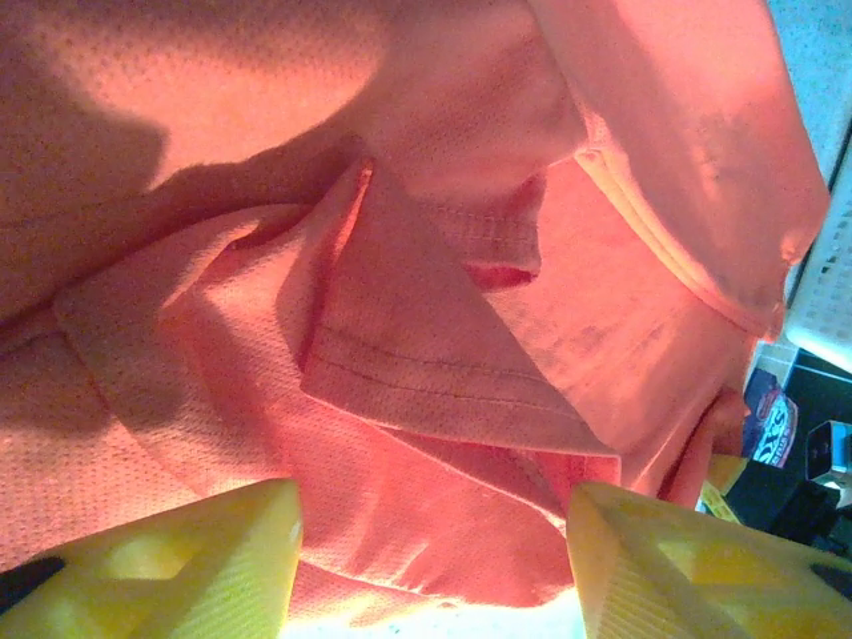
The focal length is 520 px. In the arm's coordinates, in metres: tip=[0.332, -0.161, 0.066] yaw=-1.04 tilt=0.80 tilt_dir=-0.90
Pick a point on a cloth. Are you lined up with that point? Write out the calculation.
Cloth: at (404, 342)
Spot straight below the gripper: (291, 409)
Gap right in the picture: about 0.016 m
Gap up in the picture: about 0.020 m
Picture right, in the arm's axes = (cos(yaw), sin(yaw)) = (cos(-1.04), sin(-1.04)) = (0.506, -0.862)
Picture up, in the arm's axes = (-sin(yaw), cos(yaw)) = (0.862, 0.506)
Move = gap right * picture right + gap up * picture up = 0.016 * (0.506, -0.862) + 0.020 * (0.862, 0.506) = (0.025, -0.004) m
Target = tip + move = (0.332, -0.161) + (0.025, -0.004) = (0.357, -0.165) m
Length of the move = sqrt(0.025^2 + (-0.004)^2) = 0.025 m
Lined up (within 0.02 m)? 0.025 >= 0.02, so no
